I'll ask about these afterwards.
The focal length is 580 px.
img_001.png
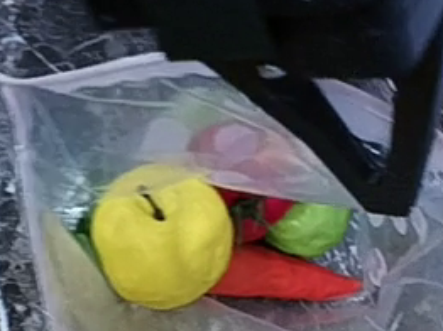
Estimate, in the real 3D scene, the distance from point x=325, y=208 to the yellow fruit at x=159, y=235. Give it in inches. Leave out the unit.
5.5
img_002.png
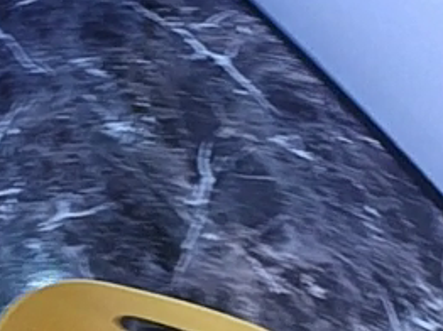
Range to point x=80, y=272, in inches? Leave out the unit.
19.4
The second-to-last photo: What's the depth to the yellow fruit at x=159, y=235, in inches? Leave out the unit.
11.3
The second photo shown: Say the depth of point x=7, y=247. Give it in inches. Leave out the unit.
19.7
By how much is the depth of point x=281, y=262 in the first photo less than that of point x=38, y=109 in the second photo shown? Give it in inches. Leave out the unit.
8.2
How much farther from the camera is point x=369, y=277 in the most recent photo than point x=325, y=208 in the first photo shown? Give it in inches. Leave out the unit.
5.3
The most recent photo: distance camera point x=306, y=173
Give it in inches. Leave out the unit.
23.2
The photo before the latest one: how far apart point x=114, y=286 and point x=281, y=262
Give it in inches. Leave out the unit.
5.5
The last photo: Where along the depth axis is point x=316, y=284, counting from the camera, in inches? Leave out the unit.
20.2
